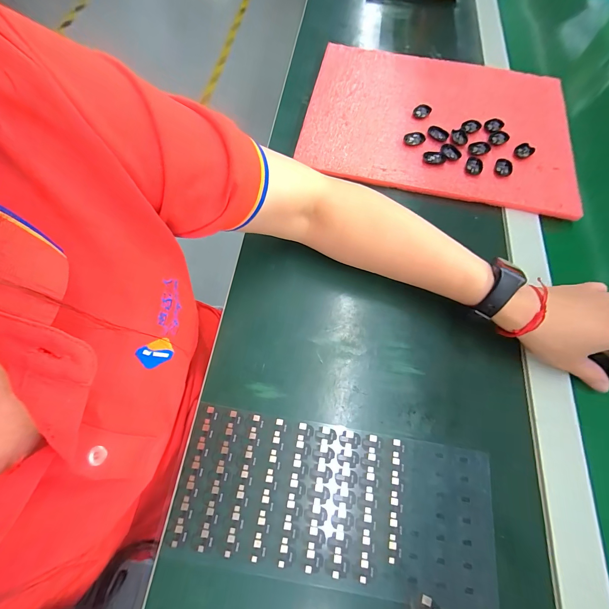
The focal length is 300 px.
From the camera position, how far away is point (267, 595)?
0.731ft

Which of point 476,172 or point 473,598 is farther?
point 476,172

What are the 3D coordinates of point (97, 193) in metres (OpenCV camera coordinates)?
(-0.109, -0.058, 0.161)

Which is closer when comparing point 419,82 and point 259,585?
point 259,585

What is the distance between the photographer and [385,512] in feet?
0.806

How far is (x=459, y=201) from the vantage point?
14.75 inches

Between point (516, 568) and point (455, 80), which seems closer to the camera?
point (516, 568)

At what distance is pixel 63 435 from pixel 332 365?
0.663 feet

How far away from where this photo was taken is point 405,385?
28.5 cm

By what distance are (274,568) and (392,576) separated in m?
0.089

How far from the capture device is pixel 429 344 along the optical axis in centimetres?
29.9

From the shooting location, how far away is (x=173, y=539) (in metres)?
0.234

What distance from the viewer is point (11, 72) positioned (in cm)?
13.0

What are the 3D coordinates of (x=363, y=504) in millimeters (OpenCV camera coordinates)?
(48, 163, 247)

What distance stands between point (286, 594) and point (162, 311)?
0.227m

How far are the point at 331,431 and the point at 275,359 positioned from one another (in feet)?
0.267

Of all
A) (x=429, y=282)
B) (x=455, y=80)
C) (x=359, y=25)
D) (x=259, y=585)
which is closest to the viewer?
(x=259, y=585)

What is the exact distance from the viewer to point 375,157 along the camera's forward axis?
0.382 metres

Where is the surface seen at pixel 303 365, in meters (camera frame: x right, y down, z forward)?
(-0.001, 0.058, 0.290)

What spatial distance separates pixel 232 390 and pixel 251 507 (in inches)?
3.70

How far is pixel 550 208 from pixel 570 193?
36 mm

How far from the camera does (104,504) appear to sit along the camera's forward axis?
199 mm

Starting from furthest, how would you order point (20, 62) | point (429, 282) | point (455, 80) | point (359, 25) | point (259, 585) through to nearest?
point (359, 25)
point (455, 80)
point (429, 282)
point (259, 585)
point (20, 62)
